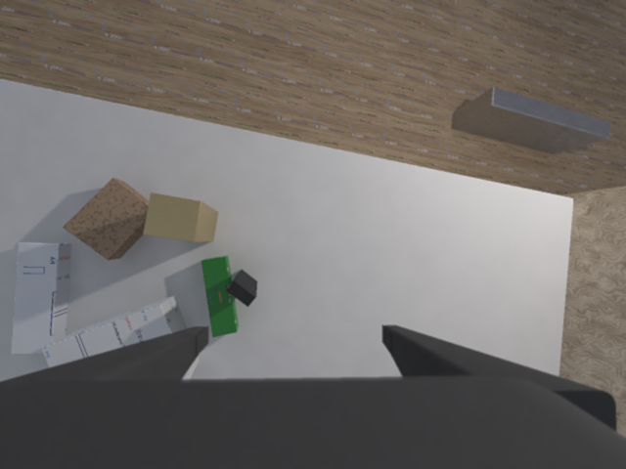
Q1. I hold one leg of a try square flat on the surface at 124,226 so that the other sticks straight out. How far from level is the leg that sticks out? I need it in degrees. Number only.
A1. 90

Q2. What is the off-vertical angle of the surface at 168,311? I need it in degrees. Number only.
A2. 1

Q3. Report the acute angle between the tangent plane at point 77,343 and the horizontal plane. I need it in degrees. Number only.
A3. 0

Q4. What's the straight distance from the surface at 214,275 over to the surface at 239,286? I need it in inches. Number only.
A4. 3

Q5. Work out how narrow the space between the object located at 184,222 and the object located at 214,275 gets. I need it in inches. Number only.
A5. 1

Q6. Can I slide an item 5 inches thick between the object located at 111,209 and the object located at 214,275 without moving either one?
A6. no

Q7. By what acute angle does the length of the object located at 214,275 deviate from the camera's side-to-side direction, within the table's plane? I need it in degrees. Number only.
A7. 82

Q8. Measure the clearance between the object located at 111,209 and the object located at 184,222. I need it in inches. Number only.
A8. 1

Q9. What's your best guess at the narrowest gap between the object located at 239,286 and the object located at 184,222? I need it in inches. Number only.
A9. 2

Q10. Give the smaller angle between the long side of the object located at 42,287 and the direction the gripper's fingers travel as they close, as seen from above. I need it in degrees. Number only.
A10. 88

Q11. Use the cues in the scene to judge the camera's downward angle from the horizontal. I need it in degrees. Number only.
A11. 78

